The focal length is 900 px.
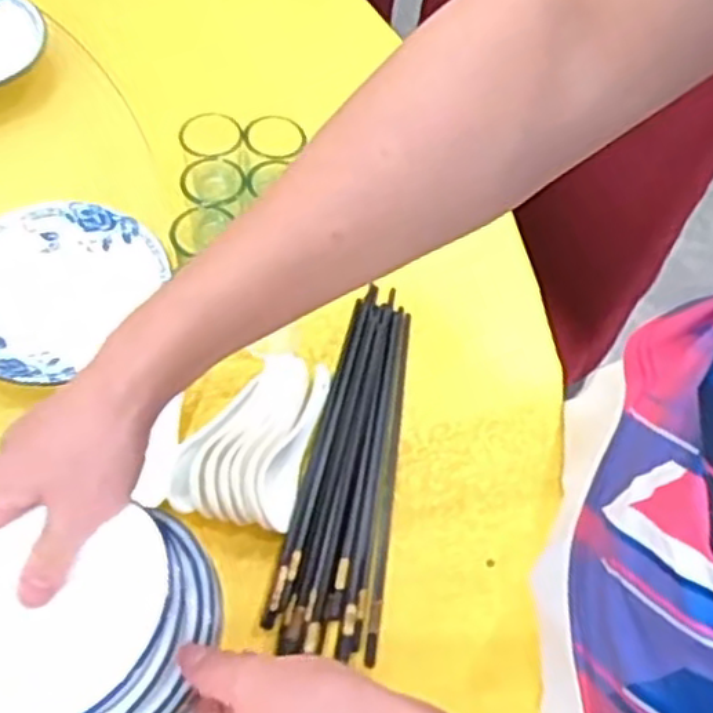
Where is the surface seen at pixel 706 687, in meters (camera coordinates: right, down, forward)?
(0.138, 0.130, 0.365)

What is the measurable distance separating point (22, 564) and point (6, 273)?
28.6 centimetres

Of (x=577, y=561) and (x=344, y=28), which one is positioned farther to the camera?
(x=344, y=28)

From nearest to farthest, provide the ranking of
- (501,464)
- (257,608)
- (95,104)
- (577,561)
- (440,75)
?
(440,75)
(577,561)
(257,608)
(501,464)
(95,104)

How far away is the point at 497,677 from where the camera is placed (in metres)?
0.57

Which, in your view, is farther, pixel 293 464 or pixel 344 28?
pixel 344 28

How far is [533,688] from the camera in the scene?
56.8 centimetres

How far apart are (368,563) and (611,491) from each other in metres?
0.20

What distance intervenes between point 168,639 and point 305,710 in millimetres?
103

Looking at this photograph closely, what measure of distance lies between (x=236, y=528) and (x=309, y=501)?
0.05 meters

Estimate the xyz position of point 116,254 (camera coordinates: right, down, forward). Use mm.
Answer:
(-184, -78, 685)

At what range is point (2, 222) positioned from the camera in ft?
2.22

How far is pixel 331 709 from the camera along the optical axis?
0.35 metres

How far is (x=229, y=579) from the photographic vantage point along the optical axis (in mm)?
597

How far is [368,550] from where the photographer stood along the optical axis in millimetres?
608

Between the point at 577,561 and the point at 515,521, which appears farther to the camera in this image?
the point at 515,521

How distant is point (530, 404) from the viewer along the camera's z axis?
2.215ft

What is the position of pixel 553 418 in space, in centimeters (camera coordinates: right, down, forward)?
(14.6, 4.5, 67.0)

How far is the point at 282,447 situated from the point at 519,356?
20.3 centimetres

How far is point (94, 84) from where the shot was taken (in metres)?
0.86

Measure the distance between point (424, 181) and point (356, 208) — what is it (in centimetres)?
3.0

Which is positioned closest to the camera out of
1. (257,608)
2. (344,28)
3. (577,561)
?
(577,561)

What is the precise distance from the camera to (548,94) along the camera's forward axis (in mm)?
338
